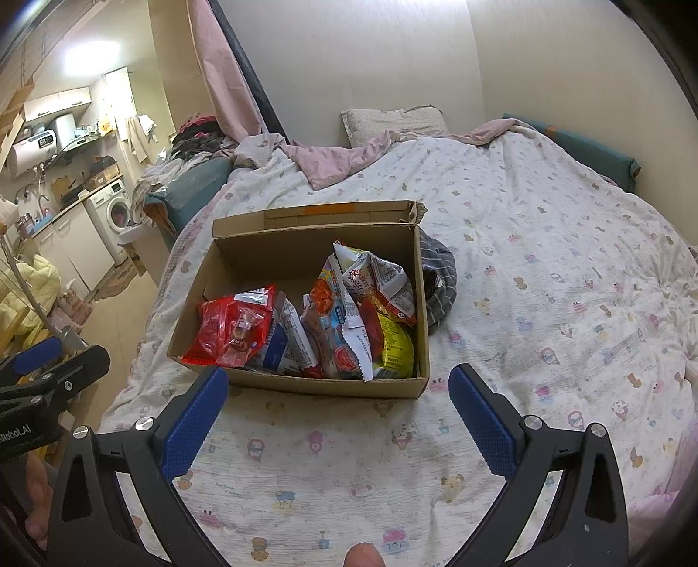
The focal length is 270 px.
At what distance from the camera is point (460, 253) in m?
0.440

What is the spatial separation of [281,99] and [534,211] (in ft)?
5.090

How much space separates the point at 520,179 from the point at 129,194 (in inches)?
130.59

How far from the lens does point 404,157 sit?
813mm

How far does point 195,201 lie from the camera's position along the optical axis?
24.42 inches

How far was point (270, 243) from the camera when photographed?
1.155 ft

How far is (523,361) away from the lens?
26.3cm

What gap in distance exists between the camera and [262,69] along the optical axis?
3.960 ft

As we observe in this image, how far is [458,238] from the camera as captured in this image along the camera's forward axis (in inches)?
18.68

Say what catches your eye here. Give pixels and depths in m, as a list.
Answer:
- cartoon-print quilt (545, 262): 0.366 m
- pillow (393, 120): 1.337 m
- grey striped cloth (439, 284): 0.325 m
- open cardboard box (306, 384): 0.245 m
- red packet (231, 327): 0.270 m

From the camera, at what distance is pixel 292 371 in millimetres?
287

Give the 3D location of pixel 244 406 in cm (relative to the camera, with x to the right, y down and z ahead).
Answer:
(-11.5, 14.2, 29.2)

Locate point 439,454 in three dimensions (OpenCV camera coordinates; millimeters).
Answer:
(98, 159, 212)

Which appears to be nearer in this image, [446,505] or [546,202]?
[446,505]

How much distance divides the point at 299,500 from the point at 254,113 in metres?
1.308

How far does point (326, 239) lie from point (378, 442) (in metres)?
0.246

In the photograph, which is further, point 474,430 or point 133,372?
point 133,372

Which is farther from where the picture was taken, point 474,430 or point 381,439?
point 381,439
